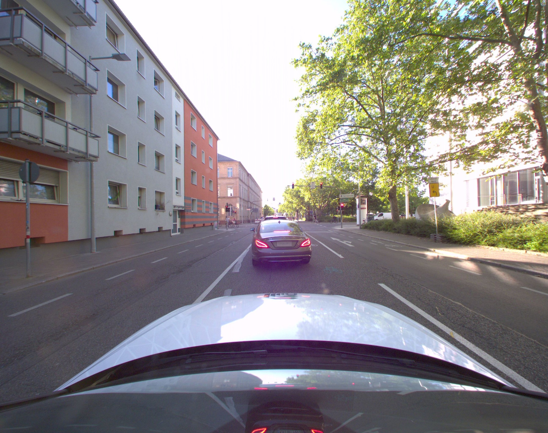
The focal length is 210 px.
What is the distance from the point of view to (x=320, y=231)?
20.7 m

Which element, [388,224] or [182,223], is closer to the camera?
[388,224]

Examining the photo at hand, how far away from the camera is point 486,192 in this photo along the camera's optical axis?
74.1ft

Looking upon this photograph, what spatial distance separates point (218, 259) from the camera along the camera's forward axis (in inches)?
302

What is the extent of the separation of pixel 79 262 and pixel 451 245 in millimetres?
15494

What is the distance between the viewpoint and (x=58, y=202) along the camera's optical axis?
8.17m

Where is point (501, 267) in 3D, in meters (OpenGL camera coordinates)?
(6.73, -1.55, -6.18)

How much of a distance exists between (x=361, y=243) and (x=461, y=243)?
451cm

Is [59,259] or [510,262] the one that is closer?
[510,262]

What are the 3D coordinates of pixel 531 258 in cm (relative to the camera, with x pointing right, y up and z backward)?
(802, -136, -647)

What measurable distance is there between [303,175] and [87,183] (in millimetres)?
41480

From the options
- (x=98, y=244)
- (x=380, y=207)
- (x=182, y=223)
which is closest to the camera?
(x=98, y=244)

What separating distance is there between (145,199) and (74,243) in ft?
16.0

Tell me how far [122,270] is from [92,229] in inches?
171

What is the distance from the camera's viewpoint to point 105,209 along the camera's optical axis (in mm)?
9995

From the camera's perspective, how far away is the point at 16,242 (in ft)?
21.6

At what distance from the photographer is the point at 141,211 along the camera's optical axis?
1256 cm

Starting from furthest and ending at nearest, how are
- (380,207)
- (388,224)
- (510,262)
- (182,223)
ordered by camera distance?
(380,207) > (182,223) > (388,224) > (510,262)

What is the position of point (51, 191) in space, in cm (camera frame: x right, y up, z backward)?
(-907, 95, -819)

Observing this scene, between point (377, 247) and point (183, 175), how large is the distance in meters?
16.4

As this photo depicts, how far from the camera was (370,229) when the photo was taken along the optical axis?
20.3m

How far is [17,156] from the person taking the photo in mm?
6670

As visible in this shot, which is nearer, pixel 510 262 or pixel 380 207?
pixel 510 262
